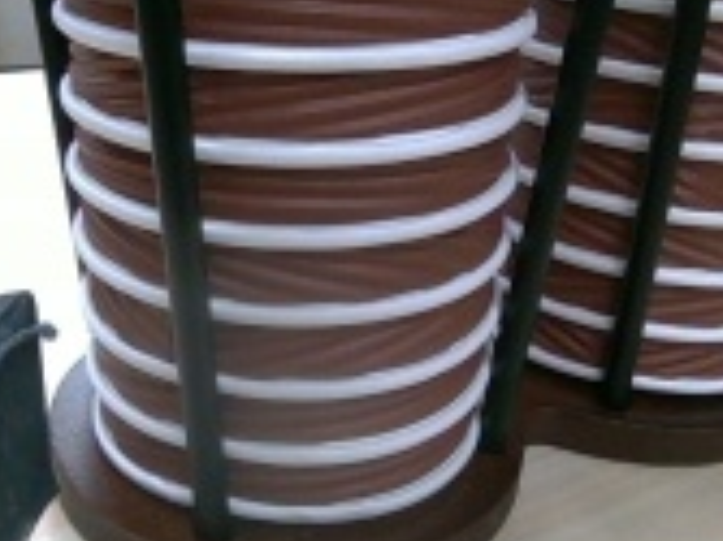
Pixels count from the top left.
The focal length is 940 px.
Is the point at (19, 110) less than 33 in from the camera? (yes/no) yes
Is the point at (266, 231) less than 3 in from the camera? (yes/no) no
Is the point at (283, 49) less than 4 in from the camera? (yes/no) no
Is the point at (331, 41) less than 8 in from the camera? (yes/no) yes
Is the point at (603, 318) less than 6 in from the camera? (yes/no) no
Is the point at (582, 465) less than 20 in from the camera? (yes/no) yes
